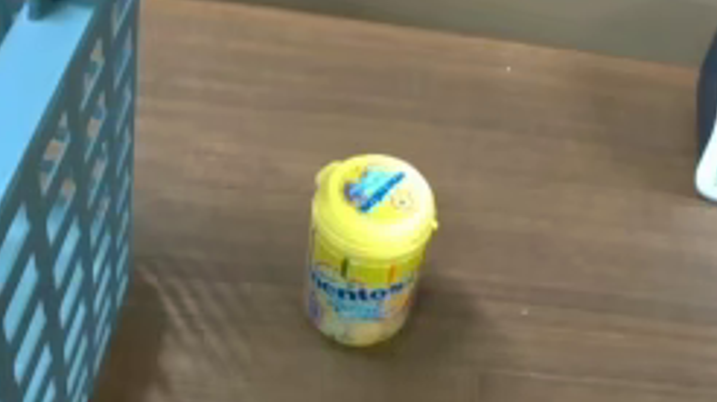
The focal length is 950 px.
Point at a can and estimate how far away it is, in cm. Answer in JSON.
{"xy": [374, 202], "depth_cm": 43.0}
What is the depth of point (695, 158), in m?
0.61
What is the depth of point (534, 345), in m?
0.50
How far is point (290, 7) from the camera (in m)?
0.69
